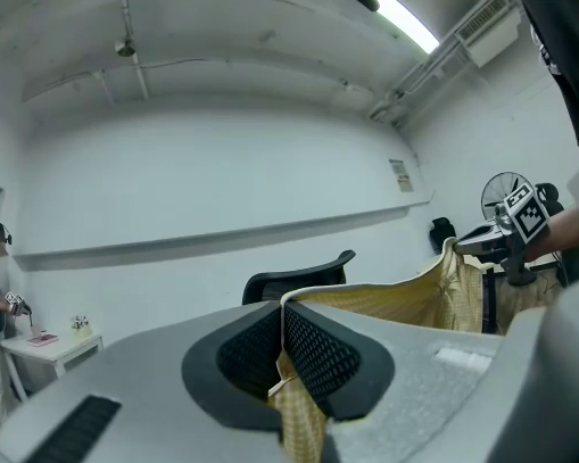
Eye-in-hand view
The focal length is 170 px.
Camera-to-surface at (195, 99) range? Give it in metres. Number only.
1.41
What's the depth of the surface at (391, 135) in this frame? Give it in metres. Number only.
2.50
Need to know the nearer one: the surface at (145, 195) or the surface at (426, 92).
surface at (145, 195)
distance camera the surface at (372, 247)
Give it in metres. Number only.
1.97
What is the depth value of the surface at (134, 217)? Give it in metres. Number only.
1.10
